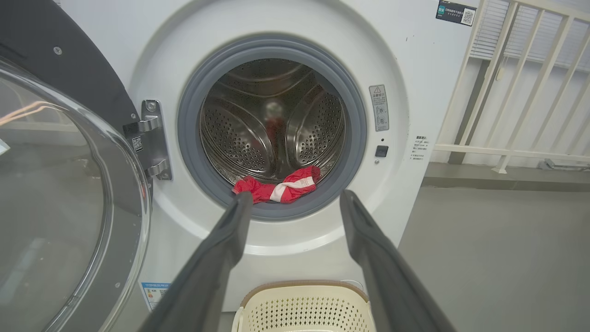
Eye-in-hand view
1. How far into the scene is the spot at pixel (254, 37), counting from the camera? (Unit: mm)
337 mm
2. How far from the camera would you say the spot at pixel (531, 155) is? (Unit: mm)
1572 mm
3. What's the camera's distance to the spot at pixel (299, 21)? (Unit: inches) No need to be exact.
13 in
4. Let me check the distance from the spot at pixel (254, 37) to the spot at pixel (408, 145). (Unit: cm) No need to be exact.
32 cm
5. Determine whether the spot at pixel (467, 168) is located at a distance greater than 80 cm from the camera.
yes
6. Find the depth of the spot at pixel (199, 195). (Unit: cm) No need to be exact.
44 cm
